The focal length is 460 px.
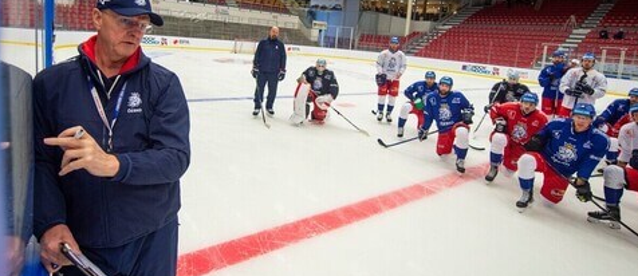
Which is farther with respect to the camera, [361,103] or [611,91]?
[611,91]

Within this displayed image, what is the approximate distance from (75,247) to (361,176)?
3421mm

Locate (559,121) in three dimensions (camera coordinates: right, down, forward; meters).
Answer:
(2.23, -0.15, 4.17)

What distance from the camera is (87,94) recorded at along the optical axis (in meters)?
1.31

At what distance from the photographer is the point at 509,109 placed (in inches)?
192

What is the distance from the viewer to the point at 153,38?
18.0 metres

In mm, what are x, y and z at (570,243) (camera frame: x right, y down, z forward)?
(1842, 771, 3290)

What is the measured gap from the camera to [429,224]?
3.41m

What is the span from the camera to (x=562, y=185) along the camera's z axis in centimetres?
400

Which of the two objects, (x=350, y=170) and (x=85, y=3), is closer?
(x=350, y=170)

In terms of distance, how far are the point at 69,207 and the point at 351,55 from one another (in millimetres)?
20677

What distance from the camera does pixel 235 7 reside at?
2568cm

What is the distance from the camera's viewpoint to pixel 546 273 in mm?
2779

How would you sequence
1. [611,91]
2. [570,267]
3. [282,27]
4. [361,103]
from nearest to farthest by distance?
[570,267], [361,103], [611,91], [282,27]

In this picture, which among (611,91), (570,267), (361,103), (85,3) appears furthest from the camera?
(85,3)

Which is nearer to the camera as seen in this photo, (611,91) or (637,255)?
(637,255)

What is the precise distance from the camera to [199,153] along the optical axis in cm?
471

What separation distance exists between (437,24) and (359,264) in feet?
88.3

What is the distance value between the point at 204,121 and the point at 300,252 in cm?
375

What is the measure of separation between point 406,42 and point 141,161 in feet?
77.3

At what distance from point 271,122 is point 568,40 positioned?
1770 cm

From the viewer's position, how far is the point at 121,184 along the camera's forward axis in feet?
4.37

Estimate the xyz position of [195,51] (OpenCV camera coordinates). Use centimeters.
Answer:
(-493, -344, 1841)
